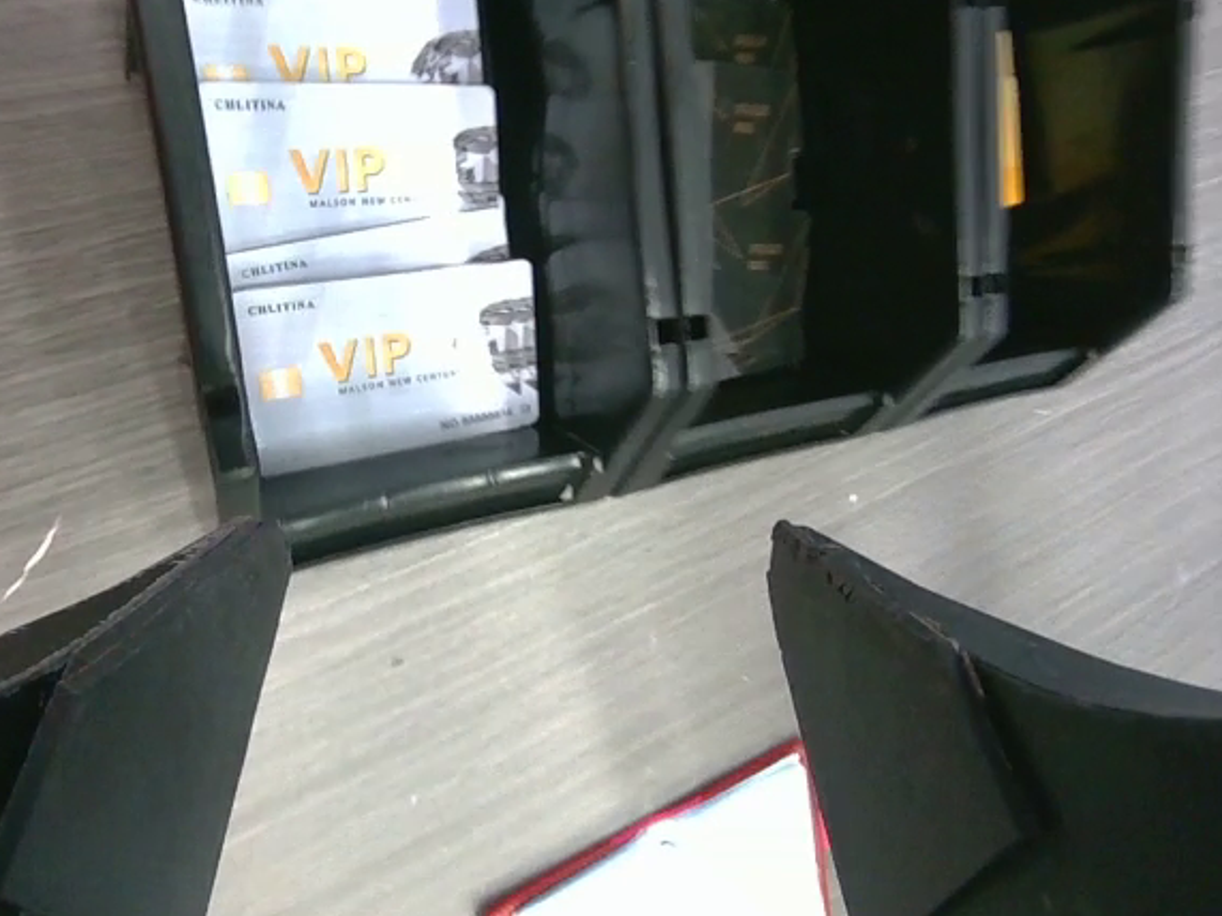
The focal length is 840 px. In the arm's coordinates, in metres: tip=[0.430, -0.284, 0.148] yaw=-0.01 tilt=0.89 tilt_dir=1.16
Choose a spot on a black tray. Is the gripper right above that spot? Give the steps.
Black tray: at (568, 31)
Where the gripper would land: (375, 475)
Error right in the image ≈ 0.050 m
Error up in the image ≈ 0.123 m
Image right, in the arm's axes = (cos(yaw), sin(yaw)) = (cos(-0.01), sin(-0.01)) = (1.000, -0.010)
Image up, in the arm's axes = (-sin(yaw), cos(yaw)) = (0.010, 1.000)
Move = error right × image right + error up × image up = 0.050 × (1.000, -0.010) + 0.123 × (0.010, 1.000) = (0.051, 0.122) m
Goal = tip + move = (0.430, -0.284) + (0.051, 0.122) = (0.481, -0.162) m
Length of the move = √(0.051² + 0.122²) = 0.132 m
Lined up (within 0.02 m)? 0.132 ≥ 0.02, so no
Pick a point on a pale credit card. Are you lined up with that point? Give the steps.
Pale credit card: at (377, 367)
Where the gripper would land: (375, 475)
Error right in the image ≈ 0.005 m
Error up in the image ≈ 0.030 m
Image right, in the arm's axes = (cos(yaw), sin(yaw)) = (cos(-0.01), sin(-0.01)) = (1.000, -0.010)
Image up, in the arm's axes = (-sin(yaw), cos(yaw)) = (0.010, 1.000)
Move = error right × image right + error up × image up = 0.005 × (1.000, -0.010) + 0.030 × (0.010, 1.000) = (0.005, 0.030) m
Goal = tip + move = (0.430, -0.284) + (0.005, 0.030) = (0.435, -0.254) m
Length of the move = √(0.005² + 0.030²) = 0.030 m
Lined up (within 0.02 m)? 0.030 ≥ 0.02, so no
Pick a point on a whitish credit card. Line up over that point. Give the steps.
Whitish credit card: at (315, 159)
Where the gripper would land: (375, 475)
Error right in the image ≈ -0.013 m
Error up in the image ≈ 0.089 m
Image right, in the arm's axes = (cos(yaw), sin(yaw)) = (cos(-0.01), sin(-0.01)) = (1.000, -0.010)
Image up, in the arm's axes = (-sin(yaw), cos(yaw)) = (0.010, 1.000)
Move = error right × image right + error up × image up = -0.013 × (1.000, -0.010) + 0.089 × (0.010, 1.000) = (-0.012, 0.089) m
Goal = tip + move = (0.430, -0.284) + (-0.012, 0.089) = (0.418, -0.195) m
Length of the move = √((-0.012)² + 0.089²) = 0.090 m
Lined up already (within 0.02 m)? 0.090 ≥ 0.02, so no
